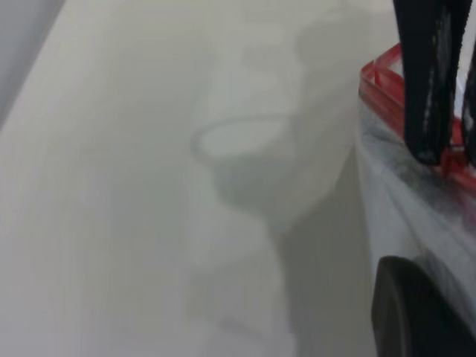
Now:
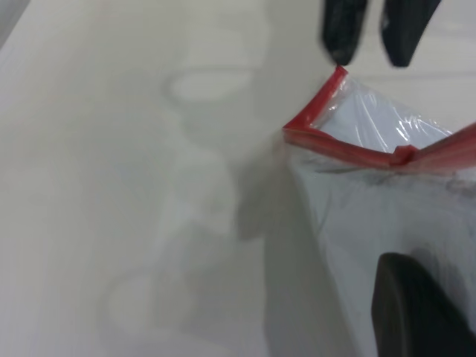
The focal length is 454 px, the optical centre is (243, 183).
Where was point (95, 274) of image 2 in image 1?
[137, 303]
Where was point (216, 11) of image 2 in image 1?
[242, 28]
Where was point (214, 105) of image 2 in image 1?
[245, 124]
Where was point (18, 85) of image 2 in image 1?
[55, 116]
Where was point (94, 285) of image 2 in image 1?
[136, 314]
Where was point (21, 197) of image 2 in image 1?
[63, 228]
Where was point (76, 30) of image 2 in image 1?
[107, 58]
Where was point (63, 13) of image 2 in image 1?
[94, 42]
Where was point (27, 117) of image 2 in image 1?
[65, 148]
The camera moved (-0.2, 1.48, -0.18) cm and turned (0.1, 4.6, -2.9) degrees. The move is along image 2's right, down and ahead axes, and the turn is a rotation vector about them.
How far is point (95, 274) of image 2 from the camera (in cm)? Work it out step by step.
Same point in image 1: (137, 303)
Lens distortion: small
With the camera's turn undone = (137, 303) rotated by (-0.1, -4.6, 2.9) degrees = (92, 300)
Shift in y = 300 - 274 = 26 px
Pixels from centre = 300 - 183 = 117 px
Depth = (focal length * move down - pixels from centre * move ahead) / shift = (454 * 1.48 - 117 * (-0.18)) / 26 = (671.92 - (-21.06)) / 26 = 692.98 / 26 = 26.7 cm
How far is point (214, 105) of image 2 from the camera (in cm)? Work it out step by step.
Same point in image 1: (245, 124)
Lens distortion: small
With the camera's turn undone = (245, 124) rotated by (-0.1, -4.6, 2.9) degrees = (211, 124)
Shift in y = 124 - 105 = 19 px
Pixels from centre = 124 - 183 = -59 px
Depth = (focal length * move down - pixels from centre * move ahead) / shift = (454 * 1.48 - (-59) * (-0.18)) / 19 = (671.92 - 10.62) / 19 = 661.3 / 19 = 34.8 cm
